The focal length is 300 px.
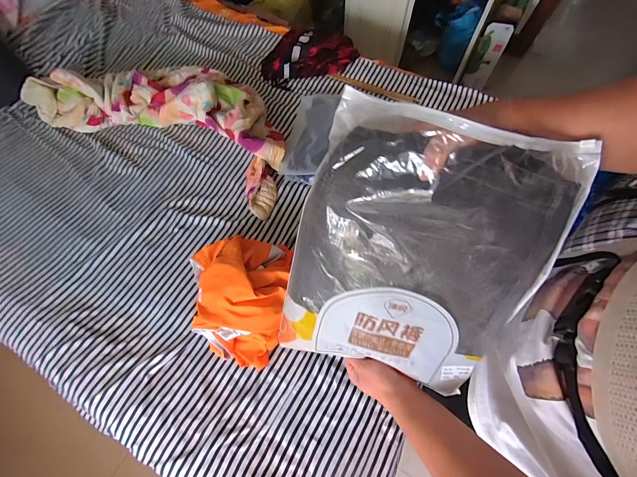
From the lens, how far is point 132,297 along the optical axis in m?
0.841

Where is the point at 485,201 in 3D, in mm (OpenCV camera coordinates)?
(157, -35, 280)

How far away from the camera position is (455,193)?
0.279 m

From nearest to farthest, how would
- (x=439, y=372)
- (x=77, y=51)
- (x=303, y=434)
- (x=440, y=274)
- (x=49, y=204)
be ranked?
(x=440, y=274) → (x=439, y=372) → (x=303, y=434) → (x=49, y=204) → (x=77, y=51)

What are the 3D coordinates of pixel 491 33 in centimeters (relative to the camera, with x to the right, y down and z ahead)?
(84.0, -99.6, 144.0)

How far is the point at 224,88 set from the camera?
1039 millimetres

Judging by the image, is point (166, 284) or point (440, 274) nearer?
point (440, 274)

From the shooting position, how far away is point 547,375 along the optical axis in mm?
309

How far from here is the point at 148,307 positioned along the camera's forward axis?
833mm

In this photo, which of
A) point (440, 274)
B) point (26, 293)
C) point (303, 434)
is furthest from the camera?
point (26, 293)

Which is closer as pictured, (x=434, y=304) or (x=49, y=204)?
(x=434, y=304)

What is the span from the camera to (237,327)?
0.708 metres

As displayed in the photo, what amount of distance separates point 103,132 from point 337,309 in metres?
1.215

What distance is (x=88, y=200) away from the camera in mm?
989

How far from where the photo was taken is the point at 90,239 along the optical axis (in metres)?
0.913

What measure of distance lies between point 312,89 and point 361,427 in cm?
112.7

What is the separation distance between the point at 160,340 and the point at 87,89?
0.910 meters

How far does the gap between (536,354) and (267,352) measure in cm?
58.4

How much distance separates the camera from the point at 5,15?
1219 millimetres

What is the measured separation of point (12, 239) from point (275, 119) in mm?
922

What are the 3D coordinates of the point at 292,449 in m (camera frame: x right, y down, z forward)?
(-0.059, 0.477, 0.671)

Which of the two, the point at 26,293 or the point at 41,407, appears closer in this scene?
the point at 26,293

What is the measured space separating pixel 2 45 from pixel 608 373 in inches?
79.52
